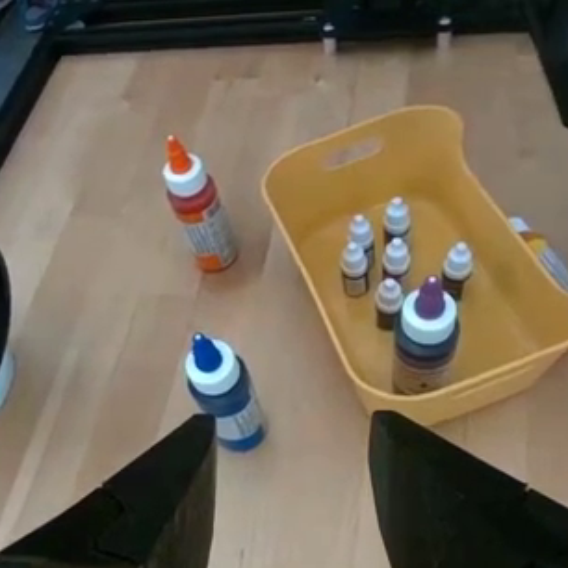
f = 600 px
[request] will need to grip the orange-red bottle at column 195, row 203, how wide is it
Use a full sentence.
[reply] The span of the orange-red bottle at column 195, row 203 from edge to edge is 3.2 cm.
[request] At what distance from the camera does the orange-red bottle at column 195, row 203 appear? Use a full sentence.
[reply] The range from the camera to the orange-red bottle at column 195, row 203 is 41.4 cm.
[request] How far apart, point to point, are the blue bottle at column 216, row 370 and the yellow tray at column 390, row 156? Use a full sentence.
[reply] In the real scene, the blue bottle at column 216, row 370 and the yellow tray at column 390, row 156 are separated by 21.0 cm, point to point.
